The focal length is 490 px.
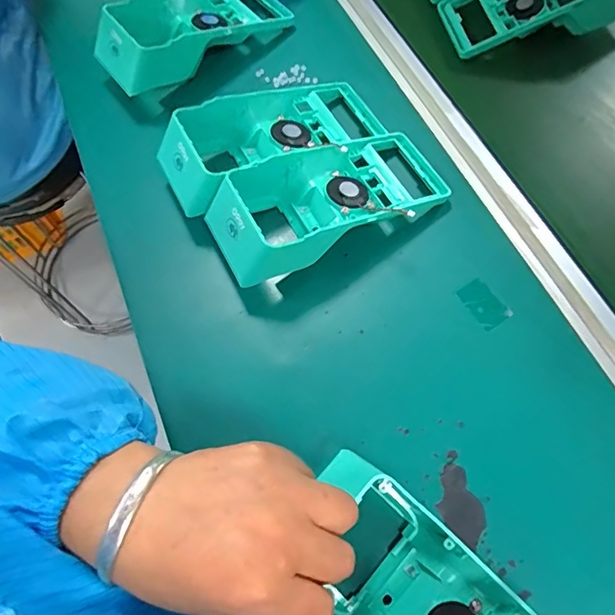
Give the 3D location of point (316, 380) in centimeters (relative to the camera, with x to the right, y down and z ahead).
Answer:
(0.7, 5.4, 36.1)

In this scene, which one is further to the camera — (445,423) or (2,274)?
(2,274)

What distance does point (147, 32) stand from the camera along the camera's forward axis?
51.3 cm

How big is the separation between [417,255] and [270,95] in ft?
0.65

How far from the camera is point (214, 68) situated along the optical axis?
512 millimetres

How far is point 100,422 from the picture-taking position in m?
0.25

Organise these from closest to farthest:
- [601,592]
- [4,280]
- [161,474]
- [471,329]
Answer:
1. [161,474]
2. [601,592]
3. [471,329]
4. [4,280]

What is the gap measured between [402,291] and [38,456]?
264 mm

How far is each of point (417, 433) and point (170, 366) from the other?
19.0cm

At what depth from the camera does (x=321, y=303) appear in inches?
15.21

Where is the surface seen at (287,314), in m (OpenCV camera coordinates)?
(-0.016, 0.006, 0.386)

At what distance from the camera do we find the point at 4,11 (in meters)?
0.63

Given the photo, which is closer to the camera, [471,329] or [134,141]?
[471,329]

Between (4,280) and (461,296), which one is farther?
(4,280)

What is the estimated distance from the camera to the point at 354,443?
33.5cm

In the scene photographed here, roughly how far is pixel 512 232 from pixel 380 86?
19.8 centimetres

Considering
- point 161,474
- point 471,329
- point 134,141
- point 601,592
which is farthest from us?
point 134,141

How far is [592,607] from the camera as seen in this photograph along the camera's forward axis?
0.28 meters

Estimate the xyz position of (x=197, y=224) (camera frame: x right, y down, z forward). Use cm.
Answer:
(-9.2, -6.9, 41.6)

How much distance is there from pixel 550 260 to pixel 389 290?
13.2cm

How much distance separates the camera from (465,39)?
0.49 meters

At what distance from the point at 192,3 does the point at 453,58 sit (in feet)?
0.91

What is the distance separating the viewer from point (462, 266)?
38.8cm
